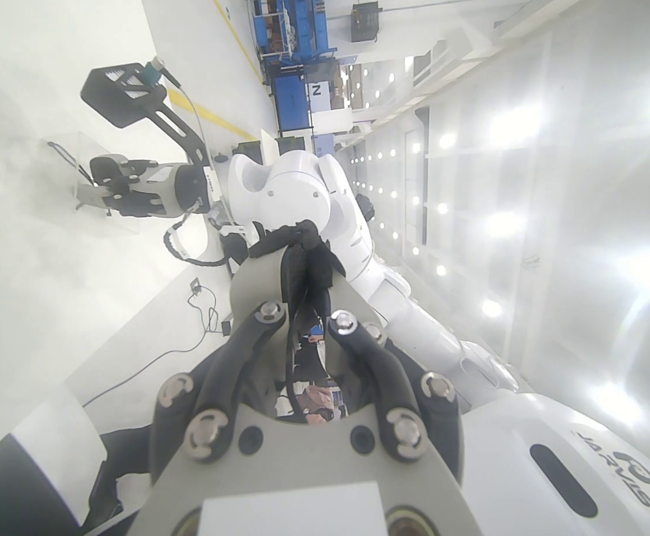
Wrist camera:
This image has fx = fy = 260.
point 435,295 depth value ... 19.9 ft
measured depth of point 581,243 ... 12.4 ft
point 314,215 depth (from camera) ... 0.9 ft
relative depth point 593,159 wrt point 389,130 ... -9.7 ft
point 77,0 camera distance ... 1.0 ft
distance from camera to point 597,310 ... 12.2 ft
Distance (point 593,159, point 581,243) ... 3.7 ft
